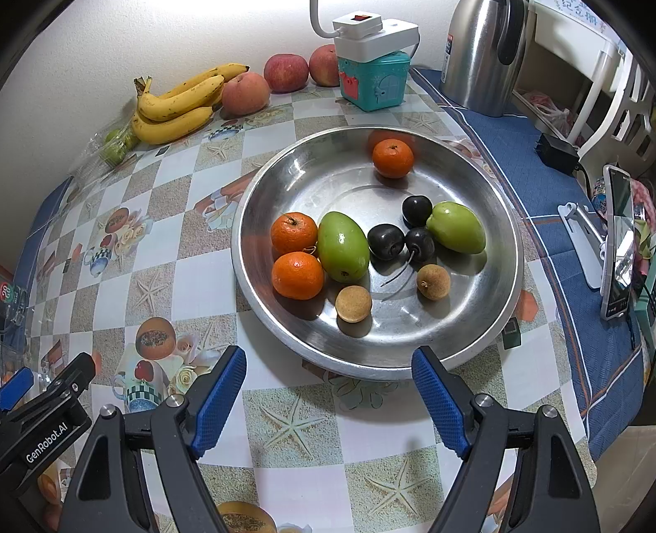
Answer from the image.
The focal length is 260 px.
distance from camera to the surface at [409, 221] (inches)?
~8.1 in.
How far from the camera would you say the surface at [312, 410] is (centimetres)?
~15.5 cm.
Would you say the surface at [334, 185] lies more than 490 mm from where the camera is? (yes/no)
No.
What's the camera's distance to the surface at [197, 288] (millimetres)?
~203 mm.
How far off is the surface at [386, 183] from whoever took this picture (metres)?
~0.236 m.
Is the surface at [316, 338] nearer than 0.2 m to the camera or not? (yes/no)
Yes.
